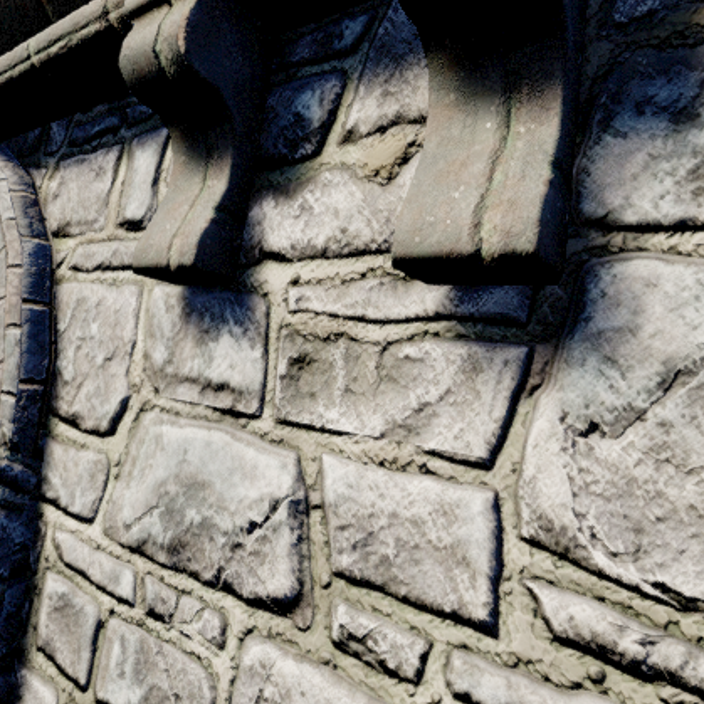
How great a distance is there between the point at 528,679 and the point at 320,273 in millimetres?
1011

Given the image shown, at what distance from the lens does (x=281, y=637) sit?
1378 mm

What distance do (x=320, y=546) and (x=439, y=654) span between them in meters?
0.36

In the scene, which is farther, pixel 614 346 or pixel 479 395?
pixel 479 395

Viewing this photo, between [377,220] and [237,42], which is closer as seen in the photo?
[377,220]

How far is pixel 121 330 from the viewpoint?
2.03m

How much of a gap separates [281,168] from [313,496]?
3.12ft

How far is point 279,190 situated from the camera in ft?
5.26

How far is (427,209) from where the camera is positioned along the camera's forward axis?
1.08 meters

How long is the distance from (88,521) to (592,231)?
1.87 m

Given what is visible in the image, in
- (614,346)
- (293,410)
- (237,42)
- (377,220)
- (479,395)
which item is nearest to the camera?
(614,346)

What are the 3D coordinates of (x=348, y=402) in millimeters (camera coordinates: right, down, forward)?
(-5, 120, 1341)

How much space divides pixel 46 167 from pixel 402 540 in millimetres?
2555

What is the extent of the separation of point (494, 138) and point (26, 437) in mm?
2080

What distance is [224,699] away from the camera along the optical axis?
1468mm

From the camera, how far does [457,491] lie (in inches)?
44.7

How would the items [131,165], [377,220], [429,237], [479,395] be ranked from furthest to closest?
[131,165] > [377,220] > [479,395] > [429,237]

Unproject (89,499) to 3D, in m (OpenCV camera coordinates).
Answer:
(-0.91, 0.51, 1.99)

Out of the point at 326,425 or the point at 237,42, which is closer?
the point at 326,425

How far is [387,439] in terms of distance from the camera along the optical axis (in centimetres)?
126

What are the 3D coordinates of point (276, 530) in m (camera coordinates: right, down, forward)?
(-0.19, 0.45, 1.43)

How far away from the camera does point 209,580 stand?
1.56 m

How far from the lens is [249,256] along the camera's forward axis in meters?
1.65
